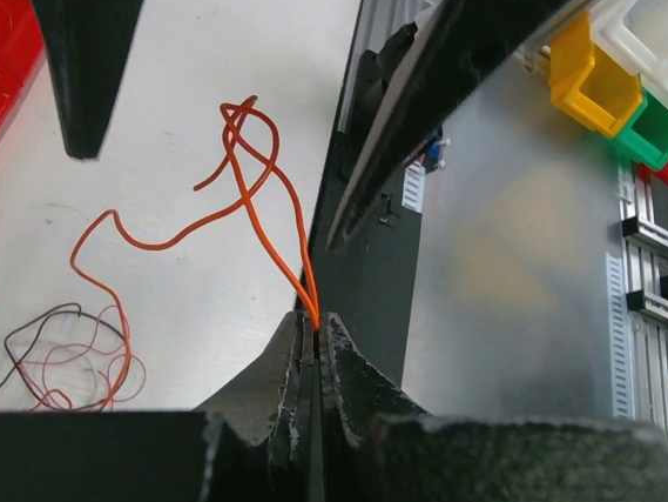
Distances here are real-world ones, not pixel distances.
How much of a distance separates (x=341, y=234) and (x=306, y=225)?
37.8cm

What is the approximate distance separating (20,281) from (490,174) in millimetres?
569

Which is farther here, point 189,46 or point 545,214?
point 545,214

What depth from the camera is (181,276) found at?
1.516 ft

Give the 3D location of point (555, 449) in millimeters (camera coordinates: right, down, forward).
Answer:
(14, 13, 32)

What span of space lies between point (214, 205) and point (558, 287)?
47.6cm

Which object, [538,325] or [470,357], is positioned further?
[538,325]

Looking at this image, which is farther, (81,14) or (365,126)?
(365,126)

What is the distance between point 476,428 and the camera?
0.033m

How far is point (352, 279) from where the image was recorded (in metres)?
0.546

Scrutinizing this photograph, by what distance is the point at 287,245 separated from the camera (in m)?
0.523

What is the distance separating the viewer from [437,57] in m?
0.121

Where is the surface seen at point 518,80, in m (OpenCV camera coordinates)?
(0.287, -0.265, 0.802)

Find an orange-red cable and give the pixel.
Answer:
[255,198]

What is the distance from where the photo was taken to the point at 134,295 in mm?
438

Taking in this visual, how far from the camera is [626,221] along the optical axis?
0.806 meters

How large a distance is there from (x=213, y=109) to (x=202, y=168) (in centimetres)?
7.1

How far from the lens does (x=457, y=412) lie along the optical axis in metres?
0.557
